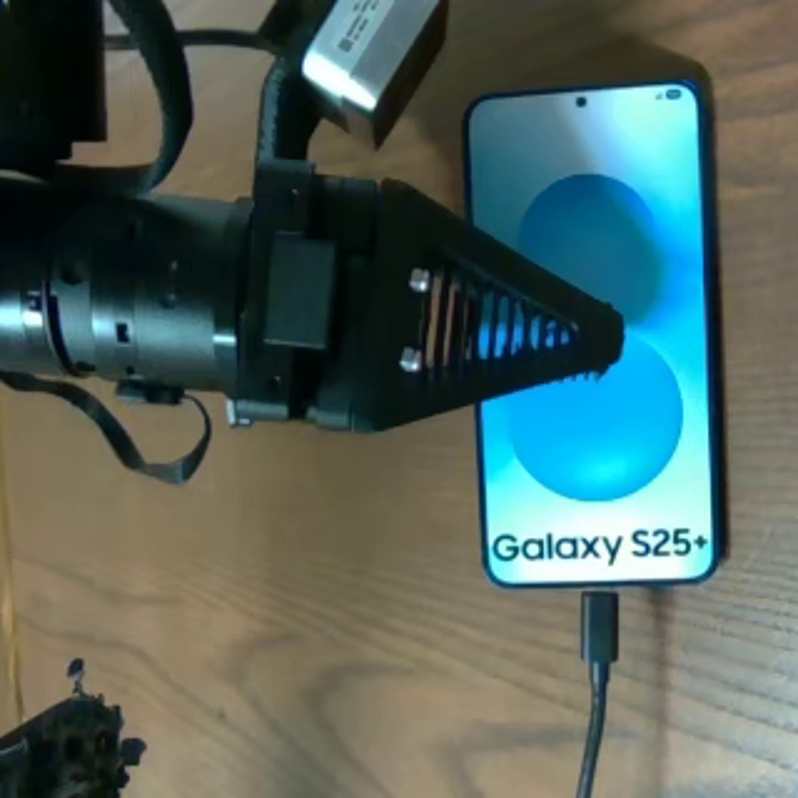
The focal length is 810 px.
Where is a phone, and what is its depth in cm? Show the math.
Pixel: (584, 153)
Edge pixels: (585, 88), (606, 581)
Span in the image = sqrt((606 - 585)^2 + (581 - 88)^2) = 493 px
Actual span: about 16.1 cm
Distance = focal length * actual span / span in the image = 810 * 16.1 / 493 = 26.5 cm
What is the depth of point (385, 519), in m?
0.384
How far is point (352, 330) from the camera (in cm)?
21.6
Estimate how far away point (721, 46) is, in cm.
24.7
